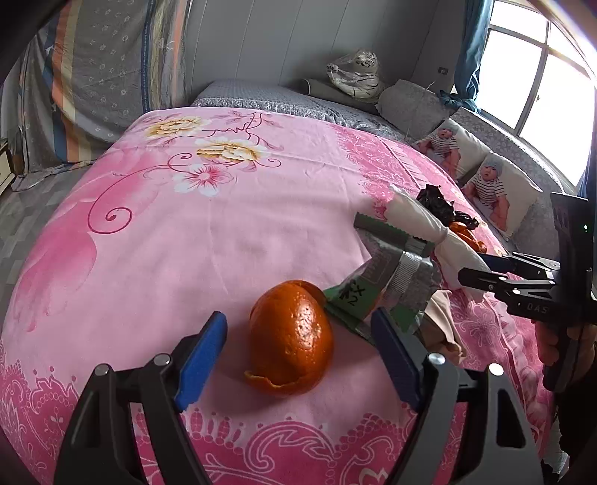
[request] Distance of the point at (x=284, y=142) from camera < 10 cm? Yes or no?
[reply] No
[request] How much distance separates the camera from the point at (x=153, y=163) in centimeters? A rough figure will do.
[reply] Roughly 22 cm
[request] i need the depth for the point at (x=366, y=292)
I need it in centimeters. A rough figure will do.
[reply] Roughly 14 cm
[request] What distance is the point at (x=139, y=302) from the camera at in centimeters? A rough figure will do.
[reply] Roughly 12 cm
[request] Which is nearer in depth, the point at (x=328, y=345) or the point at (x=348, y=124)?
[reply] The point at (x=328, y=345)
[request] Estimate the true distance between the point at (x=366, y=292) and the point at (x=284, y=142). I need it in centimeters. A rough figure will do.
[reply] Roughly 28 cm
